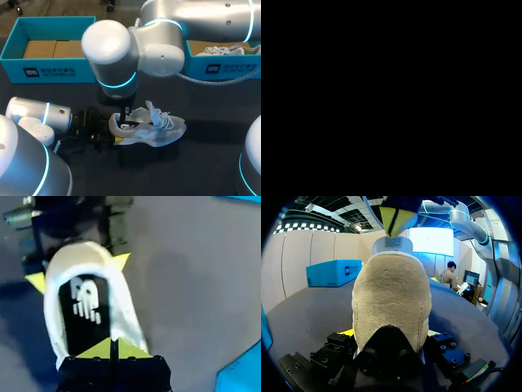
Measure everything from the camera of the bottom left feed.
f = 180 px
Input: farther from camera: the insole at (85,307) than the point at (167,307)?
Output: no
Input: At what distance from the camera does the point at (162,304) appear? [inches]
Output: 11.5 in
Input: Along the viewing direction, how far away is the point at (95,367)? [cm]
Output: 8.5 cm
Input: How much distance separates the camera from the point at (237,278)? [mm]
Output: 353 mm
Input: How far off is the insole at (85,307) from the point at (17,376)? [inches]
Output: 6.9 in
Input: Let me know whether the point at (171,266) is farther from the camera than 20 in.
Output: no
